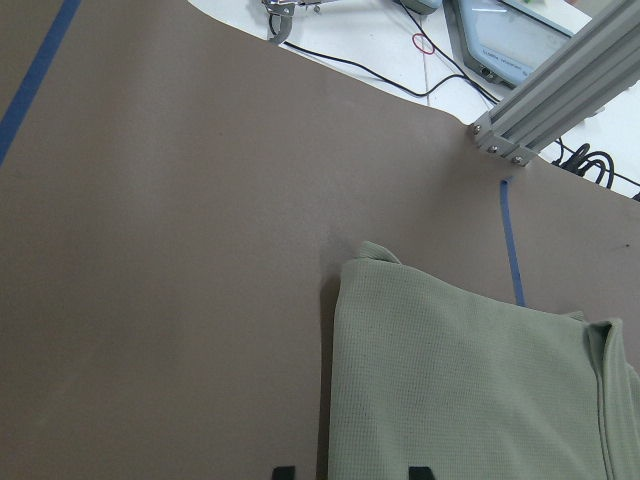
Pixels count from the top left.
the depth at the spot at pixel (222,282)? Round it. 29 cm.
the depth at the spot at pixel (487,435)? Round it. 33 cm.
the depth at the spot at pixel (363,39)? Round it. 66 cm.
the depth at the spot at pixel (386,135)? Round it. 42 cm.
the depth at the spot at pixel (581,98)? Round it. 40 cm.
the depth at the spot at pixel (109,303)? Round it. 26 cm.
